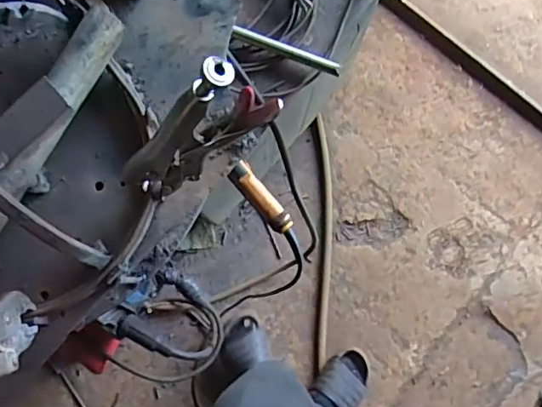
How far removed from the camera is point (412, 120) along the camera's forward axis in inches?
51.45

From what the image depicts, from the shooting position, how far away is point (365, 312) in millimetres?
1226

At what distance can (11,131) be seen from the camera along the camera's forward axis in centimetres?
34.3

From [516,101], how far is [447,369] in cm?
67.2

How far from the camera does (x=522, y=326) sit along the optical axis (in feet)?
4.01

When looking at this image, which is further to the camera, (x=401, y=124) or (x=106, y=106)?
(x=401, y=124)

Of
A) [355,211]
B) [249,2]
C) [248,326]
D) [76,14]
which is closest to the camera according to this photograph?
[76,14]

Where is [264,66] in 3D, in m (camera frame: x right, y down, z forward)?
(-0.011, -0.211, 0.803)

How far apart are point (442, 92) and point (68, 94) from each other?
3.643ft

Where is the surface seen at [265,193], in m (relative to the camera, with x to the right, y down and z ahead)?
(-0.007, -0.013, 0.714)

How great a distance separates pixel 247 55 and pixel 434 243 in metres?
0.71

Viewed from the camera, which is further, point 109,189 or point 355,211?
point 355,211

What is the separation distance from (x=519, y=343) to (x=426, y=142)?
0.52 meters

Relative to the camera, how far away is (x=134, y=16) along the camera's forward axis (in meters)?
0.46

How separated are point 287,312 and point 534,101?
79.9 cm

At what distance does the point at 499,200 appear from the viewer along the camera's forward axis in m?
1.26

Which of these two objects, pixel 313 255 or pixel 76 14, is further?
pixel 313 255

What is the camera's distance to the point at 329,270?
4.040 feet

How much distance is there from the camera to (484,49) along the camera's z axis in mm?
1333

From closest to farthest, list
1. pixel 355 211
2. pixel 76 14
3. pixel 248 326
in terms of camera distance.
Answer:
1. pixel 76 14
2. pixel 248 326
3. pixel 355 211

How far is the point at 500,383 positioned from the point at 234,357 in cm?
61.3

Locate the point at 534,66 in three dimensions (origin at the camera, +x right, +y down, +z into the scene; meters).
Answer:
(0.666, -0.345, 1.325)

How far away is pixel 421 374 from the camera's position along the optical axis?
120.4cm
